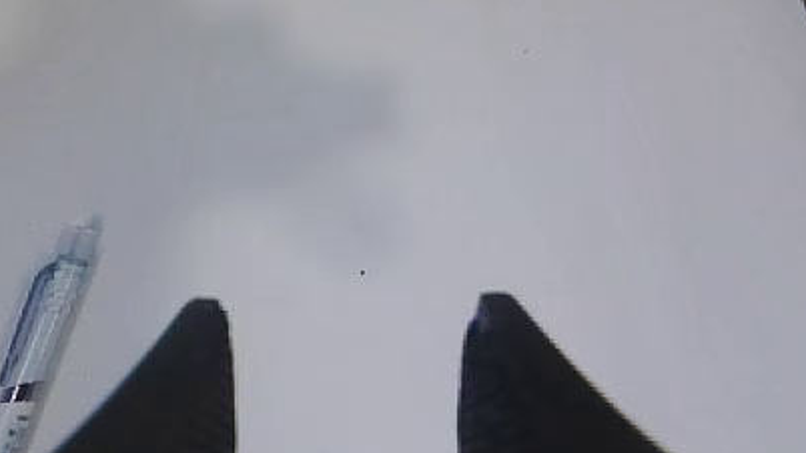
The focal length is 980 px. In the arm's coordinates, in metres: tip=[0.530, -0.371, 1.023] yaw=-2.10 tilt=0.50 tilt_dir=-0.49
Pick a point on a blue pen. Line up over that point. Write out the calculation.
Blue pen: at (31, 367)
Where the gripper would land: (345, 238)
Error right in the picture ≈ -0.107 m
Error up in the picture ≈ -0.042 m
Picture right, in the arm's axes = (cos(yaw), sin(yaw)) = (cos(-2.10), sin(-2.10)) = (-0.505, -0.863)
Picture up, in the arm's axes = (-sin(yaw), cos(yaw)) = (0.863, -0.505)
Move = error right × picture right + error up × picture up = -0.107 × (-0.505, -0.863) + (-0.042) × (0.863, -0.505) = (0.018, 0.114) m
Target = tip + move = (0.530, -0.371) + (0.018, 0.114) = (0.548, -0.257) m
Distance to move = √(0.018² + 0.114²) = 0.115 m
Lined up before moving (within 0.02 m)? 0.115 ≥ 0.02, so no
